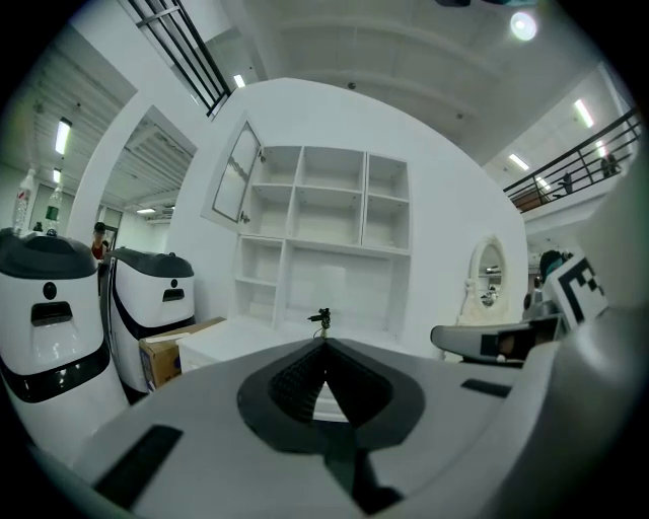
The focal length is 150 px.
how far is it the open shelves at pixel (326, 234) to point (391, 125)
(Unit: cm) Digits only.
131.0
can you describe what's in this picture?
a fisheye view past a dark gripper shows a white room with a built-in shelf unit, white and black machines on the left, an ornate white mirror and railings up above.
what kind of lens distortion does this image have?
strong fisheye distortion
What distance separates the open shelves at pixel (326, 234) from the camera in cm? Digits only.
105.3
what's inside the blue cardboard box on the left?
the cardboard box on the left is brown, not blue, and its contents can't be seen.
What distance separates point (190, 306) from the camera in cm? Digits only.
86.8
Give an estimate of the distance between point (371, 230) and point (373, 362). (Unit: cm) Digits only.
103.9
